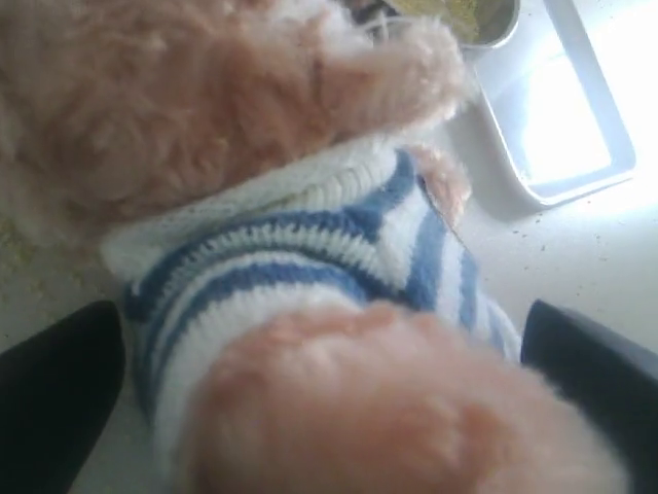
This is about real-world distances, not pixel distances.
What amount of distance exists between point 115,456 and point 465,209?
0.701ft

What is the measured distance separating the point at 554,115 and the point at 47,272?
0.362m

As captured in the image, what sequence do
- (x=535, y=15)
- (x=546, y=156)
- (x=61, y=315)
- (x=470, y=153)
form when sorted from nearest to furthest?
(x=61, y=315), (x=470, y=153), (x=546, y=156), (x=535, y=15)

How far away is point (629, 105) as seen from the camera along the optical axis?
18.80 inches

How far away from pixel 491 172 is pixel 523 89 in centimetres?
9.6

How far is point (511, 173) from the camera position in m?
0.325

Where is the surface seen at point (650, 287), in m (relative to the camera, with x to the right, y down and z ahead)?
(0.250, 0.049, 0.395)

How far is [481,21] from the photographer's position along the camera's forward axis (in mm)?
260

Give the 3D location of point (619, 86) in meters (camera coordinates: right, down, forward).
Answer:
(0.272, -0.128, 0.477)

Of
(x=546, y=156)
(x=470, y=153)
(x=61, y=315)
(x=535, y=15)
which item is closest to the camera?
(x=61, y=315)

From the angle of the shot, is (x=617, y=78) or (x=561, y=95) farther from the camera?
(x=617, y=78)

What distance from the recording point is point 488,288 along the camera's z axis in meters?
0.282

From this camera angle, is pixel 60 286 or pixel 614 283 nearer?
pixel 60 286

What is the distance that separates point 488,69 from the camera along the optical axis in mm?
352

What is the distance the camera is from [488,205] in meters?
0.306

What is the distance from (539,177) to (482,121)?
0.198 feet

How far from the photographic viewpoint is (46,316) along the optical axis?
0.153 meters

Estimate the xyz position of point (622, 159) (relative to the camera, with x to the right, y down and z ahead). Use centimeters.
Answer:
(25.0, -5.5, 43.3)

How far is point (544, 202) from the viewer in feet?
1.113

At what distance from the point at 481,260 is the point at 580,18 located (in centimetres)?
31.3

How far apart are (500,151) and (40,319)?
273 millimetres

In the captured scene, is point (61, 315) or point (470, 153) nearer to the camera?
point (61, 315)

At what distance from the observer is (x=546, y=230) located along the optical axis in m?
0.334
